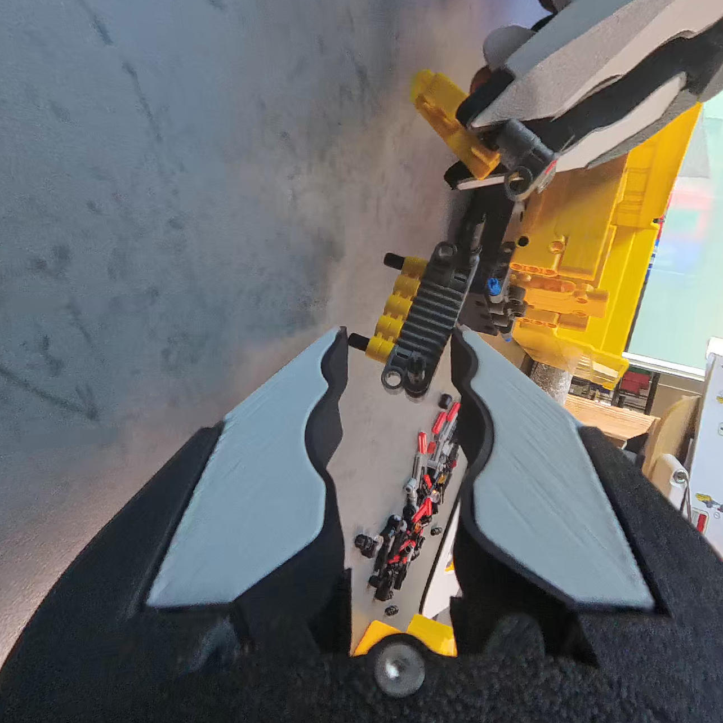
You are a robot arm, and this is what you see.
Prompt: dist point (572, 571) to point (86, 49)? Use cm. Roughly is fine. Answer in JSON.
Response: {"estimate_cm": 11}

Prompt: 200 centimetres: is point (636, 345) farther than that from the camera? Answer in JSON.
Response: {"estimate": true}

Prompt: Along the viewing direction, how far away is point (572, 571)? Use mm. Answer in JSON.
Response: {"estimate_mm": 62}

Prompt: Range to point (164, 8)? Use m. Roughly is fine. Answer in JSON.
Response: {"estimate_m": 0.09}

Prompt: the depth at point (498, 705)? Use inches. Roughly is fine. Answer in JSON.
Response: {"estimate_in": 2}

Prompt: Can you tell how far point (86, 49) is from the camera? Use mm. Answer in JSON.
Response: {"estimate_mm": 81}

